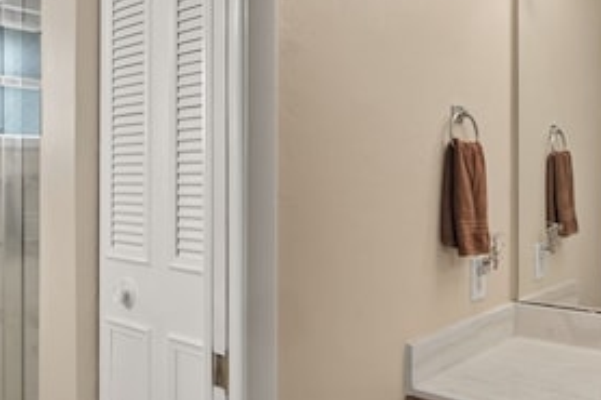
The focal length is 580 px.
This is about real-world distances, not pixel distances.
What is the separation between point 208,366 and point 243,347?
0.11 metres

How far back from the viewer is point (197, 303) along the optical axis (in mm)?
1519

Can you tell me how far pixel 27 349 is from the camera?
2.55 meters

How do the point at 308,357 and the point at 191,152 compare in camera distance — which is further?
the point at 191,152

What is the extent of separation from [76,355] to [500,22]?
5.22 feet

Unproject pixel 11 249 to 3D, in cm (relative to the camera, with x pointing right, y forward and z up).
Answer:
(-114, 261, -20)

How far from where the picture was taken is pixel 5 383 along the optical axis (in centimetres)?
271

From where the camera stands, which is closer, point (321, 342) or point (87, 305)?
point (321, 342)

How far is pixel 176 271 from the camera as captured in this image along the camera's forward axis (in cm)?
158

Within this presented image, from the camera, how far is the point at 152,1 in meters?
1.62

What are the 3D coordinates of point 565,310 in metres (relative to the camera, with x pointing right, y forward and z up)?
(0.81, 1.64, -0.34)

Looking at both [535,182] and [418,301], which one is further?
[535,182]

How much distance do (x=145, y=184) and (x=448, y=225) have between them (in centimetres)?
82

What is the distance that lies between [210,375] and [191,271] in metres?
0.40

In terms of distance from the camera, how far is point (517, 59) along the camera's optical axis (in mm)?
1721

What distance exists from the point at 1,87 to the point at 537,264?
228 cm

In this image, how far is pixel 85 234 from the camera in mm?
1814

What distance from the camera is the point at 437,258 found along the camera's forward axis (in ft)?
4.79

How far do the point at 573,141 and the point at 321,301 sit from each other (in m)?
1.04

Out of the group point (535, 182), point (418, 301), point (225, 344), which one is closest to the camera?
point (225, 344)

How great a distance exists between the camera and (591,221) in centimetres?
166

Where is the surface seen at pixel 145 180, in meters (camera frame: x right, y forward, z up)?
(-0.40, 1.65, 0.05)

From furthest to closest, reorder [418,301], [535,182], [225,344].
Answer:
1. [535,182]
2. [418,301]
3. [225,344]
